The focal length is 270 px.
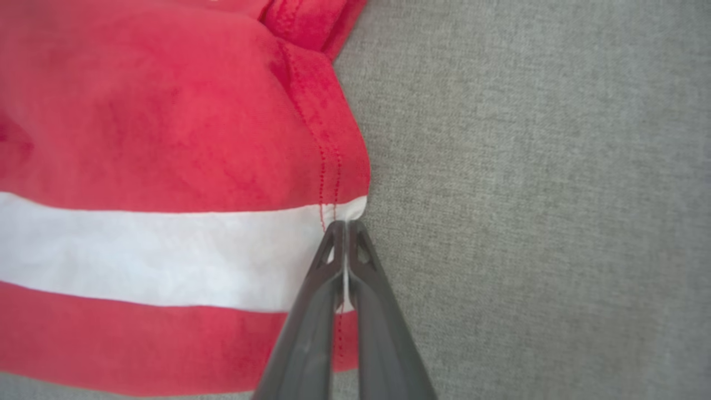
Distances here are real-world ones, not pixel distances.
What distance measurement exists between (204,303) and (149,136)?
6.3cm

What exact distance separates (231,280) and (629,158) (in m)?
0.14

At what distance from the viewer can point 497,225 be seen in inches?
3.61

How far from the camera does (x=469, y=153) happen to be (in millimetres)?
95

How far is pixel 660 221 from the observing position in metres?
0.09

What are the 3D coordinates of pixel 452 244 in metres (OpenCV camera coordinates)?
(0.034, 0.016, 0.094)

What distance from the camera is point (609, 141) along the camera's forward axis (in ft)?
0.29

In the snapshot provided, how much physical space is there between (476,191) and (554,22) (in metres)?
0.07

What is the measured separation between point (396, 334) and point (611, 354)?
82 millimetres

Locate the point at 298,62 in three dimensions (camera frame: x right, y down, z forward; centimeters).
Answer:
(-2.0, -4.9, 9.7)

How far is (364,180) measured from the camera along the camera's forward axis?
0.10 meters

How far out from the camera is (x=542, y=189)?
0.297 feet

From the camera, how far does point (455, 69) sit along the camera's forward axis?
0.325 feet

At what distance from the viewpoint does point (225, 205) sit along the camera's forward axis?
96 millimetres

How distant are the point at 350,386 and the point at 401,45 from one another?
12.7 centimetres

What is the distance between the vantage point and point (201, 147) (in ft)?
0.31

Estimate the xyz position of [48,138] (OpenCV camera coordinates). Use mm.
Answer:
(-116, -23, 98)
